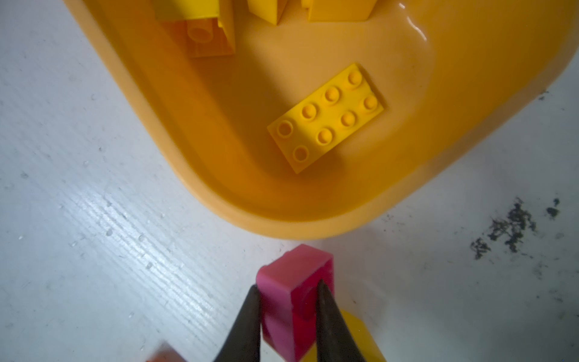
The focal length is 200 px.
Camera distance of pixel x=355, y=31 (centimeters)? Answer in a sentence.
Pixel x=355, y=31 lies at roughly 13.1 centimetres from the camera.
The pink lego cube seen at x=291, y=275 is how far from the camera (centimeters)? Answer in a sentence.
From the lens, the pink lego cube seen at x=291, y=275 is about 8.3 centimetres away.
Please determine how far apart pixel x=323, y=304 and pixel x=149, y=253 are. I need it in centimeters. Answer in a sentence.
The direct distance between pixel x=323, y=304 and pixel x=149, y=253 works out to 11.3 centimetres.
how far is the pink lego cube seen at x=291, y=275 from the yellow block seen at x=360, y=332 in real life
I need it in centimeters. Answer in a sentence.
The distance from the yellow block seen at x=360, y=332 to the pink lego cube seen at x=291, y=275 is 6.9 centimetres.
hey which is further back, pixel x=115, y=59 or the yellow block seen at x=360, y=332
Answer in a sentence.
Of pixel x=115, y=59 and the yellow block seen at x=360, y=332, the more remote from the camera is the yellow block seen at x=360, y=332.
